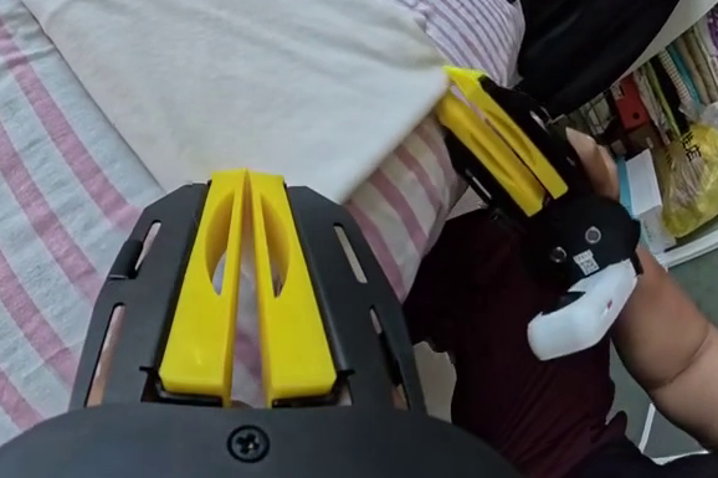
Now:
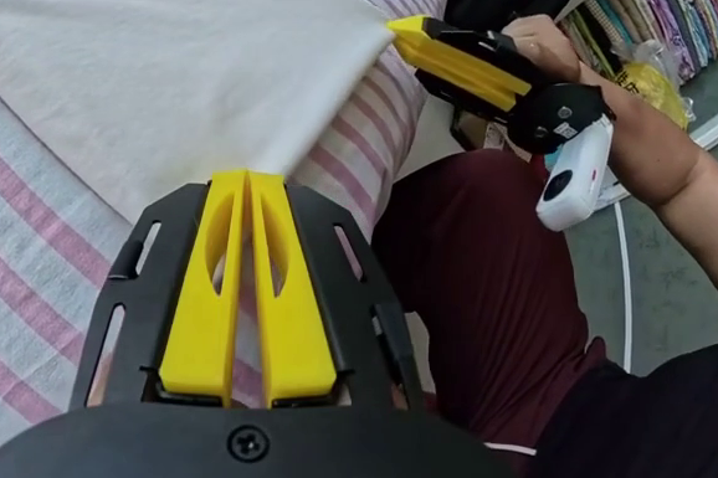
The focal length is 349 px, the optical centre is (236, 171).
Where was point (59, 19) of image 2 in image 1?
[147, 19]
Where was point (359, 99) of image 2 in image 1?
[424, 131]
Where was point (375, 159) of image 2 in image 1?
[432, 193]
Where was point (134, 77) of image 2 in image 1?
[214, 84]
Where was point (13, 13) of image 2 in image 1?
[104, 8]
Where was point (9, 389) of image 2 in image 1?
[53, 353]
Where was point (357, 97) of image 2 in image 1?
[421, 129]
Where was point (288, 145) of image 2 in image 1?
[350, 168]
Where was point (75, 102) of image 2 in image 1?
[156, 100]
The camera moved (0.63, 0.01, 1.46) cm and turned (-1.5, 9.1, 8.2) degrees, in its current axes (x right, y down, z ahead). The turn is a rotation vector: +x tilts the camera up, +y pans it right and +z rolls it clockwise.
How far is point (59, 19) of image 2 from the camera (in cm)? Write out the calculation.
In image 1: (147, 19)
Lens distortion: too large to triangulate
Depth by eye ≈ 26.6 cm
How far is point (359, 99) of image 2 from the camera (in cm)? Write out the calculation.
In image 1: (424, 131)
Lens distortion: too large to triangulate
Depth by eye ≈ 35.5 cm
